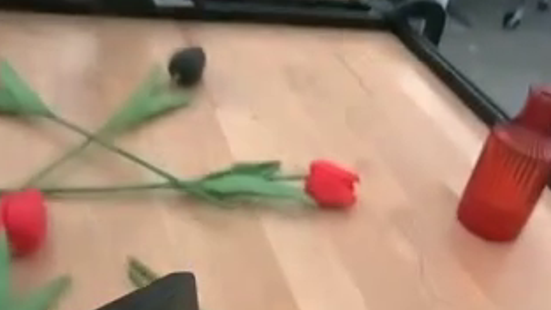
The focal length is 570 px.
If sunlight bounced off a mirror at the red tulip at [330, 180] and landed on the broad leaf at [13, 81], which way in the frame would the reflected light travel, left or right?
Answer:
Left
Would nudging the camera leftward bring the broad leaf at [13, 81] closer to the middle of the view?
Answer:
Yes
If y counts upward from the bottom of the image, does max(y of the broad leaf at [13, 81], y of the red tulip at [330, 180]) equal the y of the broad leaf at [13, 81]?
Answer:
Yes
